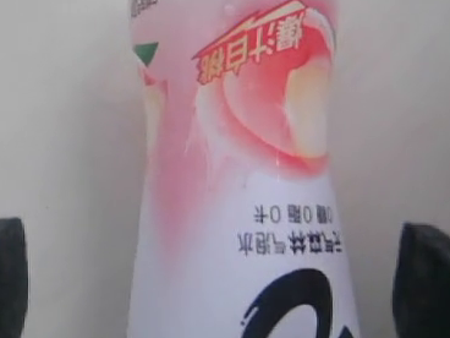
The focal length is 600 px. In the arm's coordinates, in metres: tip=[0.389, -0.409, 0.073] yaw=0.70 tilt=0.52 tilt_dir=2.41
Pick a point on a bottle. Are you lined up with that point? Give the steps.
Bottle: pixel (245, 336)
Where the gripper would land: (227, 252)
Offset right in the image: about 0.005 m
Offset up in the image: about -0.019 m
Image right, in the arm's axes = (cos(yaw), sin(yaw)) = (cos(0.70), sin(0.70)) = (0.765, 0.644)
Image up, in the arm's axes = (-sin(yaw), cos(yaw)) = (-0.644, 0.765)
Move = offset right * image right + offset up * image up = 0.005 * (0.765, 0.644) + (-0.019) * (-0.644, 0.765) = (0.016, -0.011) m
New position = tip + move = (0.389, -0.409) + (0.016, -0.011) = (0.405, -0.420) m
Length of the move = sqrt(0.016^2 + (-0.011)^2) = 0.019 m
Lined up (within 0.02 m)? 0.019 < 0.02, so yes
